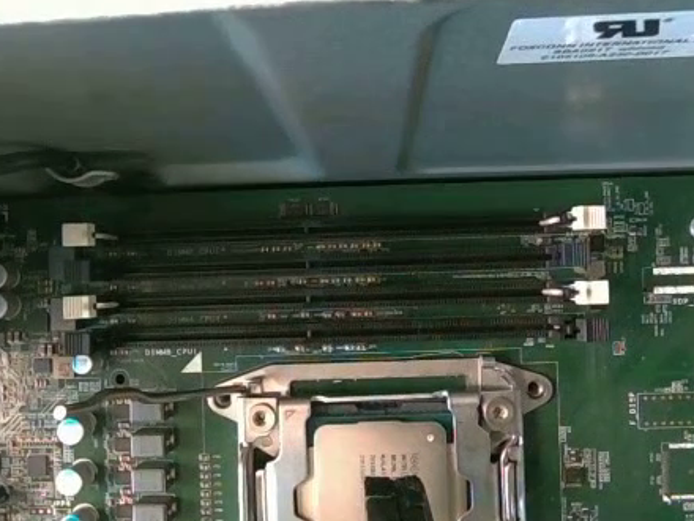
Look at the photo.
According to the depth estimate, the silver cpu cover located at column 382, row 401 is 18.4 centimeters from the camera.
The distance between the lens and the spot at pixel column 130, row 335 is 19.1 centimeters.
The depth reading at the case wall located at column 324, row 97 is 10.7 centimeters.
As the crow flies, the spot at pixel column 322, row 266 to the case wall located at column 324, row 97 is 8.6 centimeters.
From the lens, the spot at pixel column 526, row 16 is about 7.4 centimeters away.
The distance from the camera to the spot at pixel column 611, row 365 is 18.5 centimeters.
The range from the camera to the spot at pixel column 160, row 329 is 19.0 centimeters.
